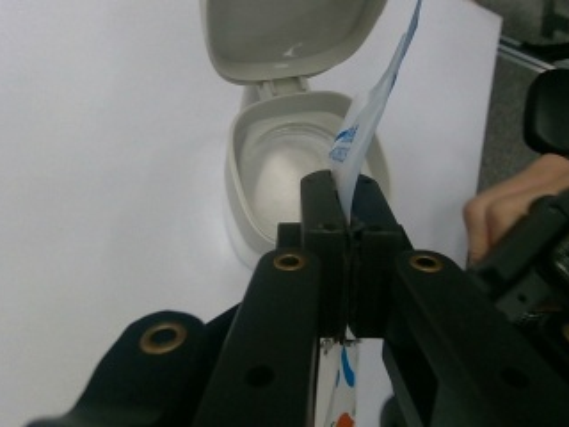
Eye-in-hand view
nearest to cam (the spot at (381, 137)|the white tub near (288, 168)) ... the white tub near (288, 168)
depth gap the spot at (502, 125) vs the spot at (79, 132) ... 82.6 cm
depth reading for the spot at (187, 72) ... 29.8 cm
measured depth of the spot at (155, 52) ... 29.8 cm
